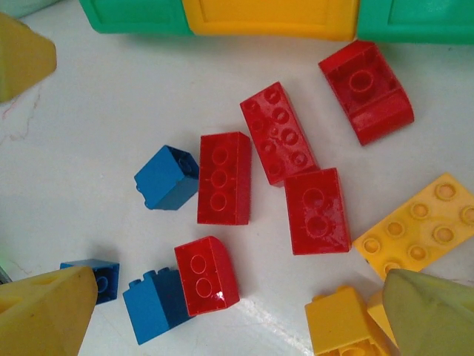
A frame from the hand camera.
Quick check: width of the rounded red brick at (208, 275) in m?
0.037 m wide.
How far are the rounded red brick at (208, 275) and the yellow brick at (341, 322) from each other in m?
0.087 m or so.
Give me the depth of the rounded red brick at (208, 275). Use m.
0.198 m, roughly.
